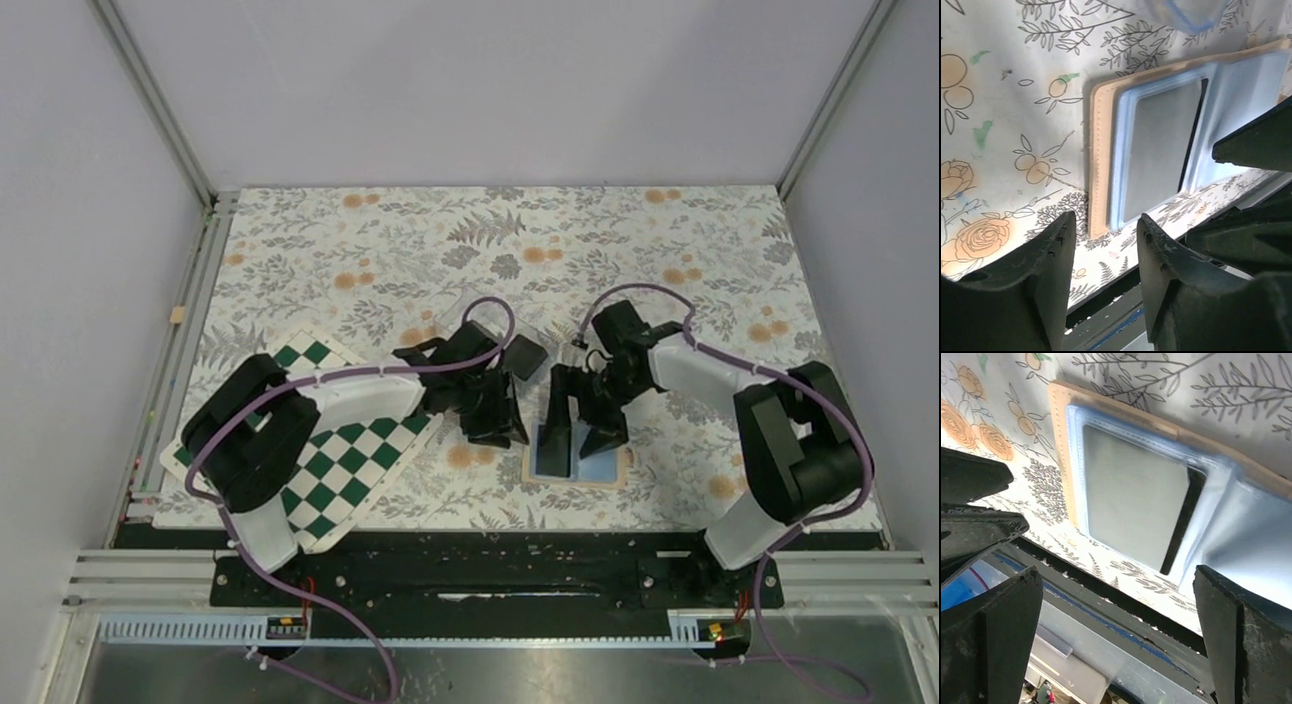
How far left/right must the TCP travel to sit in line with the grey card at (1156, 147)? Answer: I'd say 0.029 meters right.
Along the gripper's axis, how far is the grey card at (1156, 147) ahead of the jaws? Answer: The grey card at (1156, 147) is 0.049 meters ahead.
